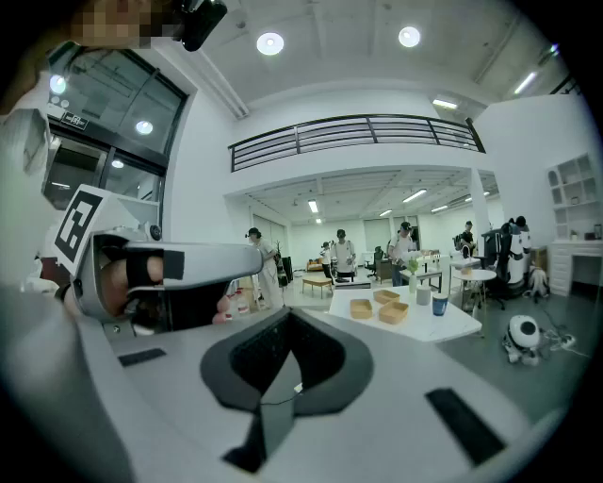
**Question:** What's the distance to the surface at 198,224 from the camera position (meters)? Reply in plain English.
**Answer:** Somewhere near 1.99 m.

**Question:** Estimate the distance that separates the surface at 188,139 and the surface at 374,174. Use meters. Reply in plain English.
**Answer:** Around 3.70 m, point to point.

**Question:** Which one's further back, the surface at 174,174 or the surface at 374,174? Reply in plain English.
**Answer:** The surface at 374,174 is deeper.

